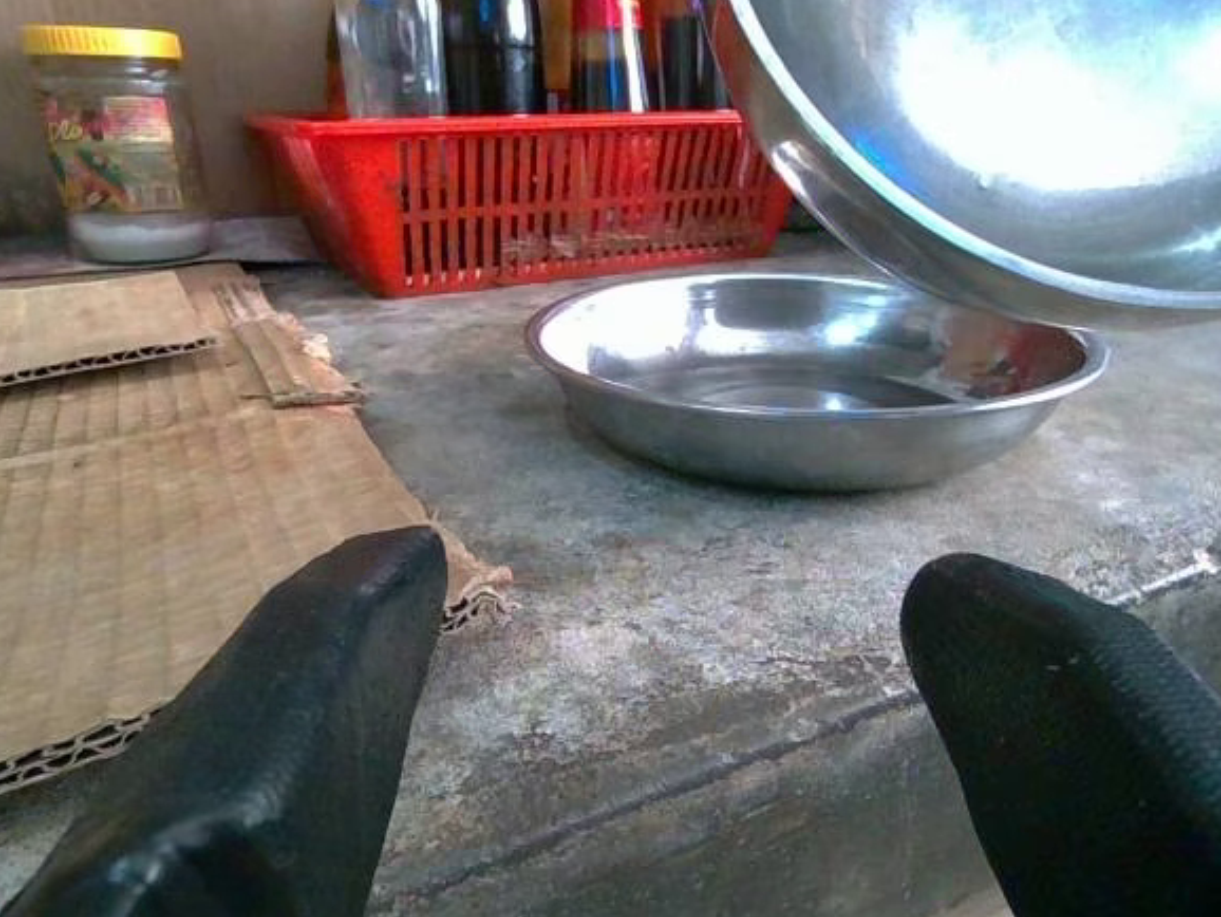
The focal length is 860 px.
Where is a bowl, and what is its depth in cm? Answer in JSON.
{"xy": [763, 379], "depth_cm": 29.6}
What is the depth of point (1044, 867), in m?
0.07
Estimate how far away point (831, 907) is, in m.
0.17
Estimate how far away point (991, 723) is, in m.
0.08
